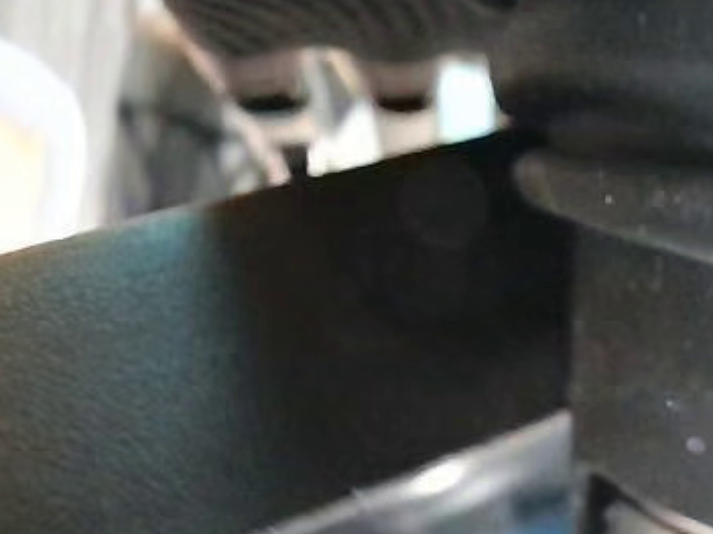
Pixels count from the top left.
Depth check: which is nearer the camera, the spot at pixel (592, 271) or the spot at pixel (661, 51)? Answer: spot at pixel (661, 51)
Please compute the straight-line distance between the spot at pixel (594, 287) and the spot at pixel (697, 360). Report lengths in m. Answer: 0.016
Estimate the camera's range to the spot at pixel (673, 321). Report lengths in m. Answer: 0.067
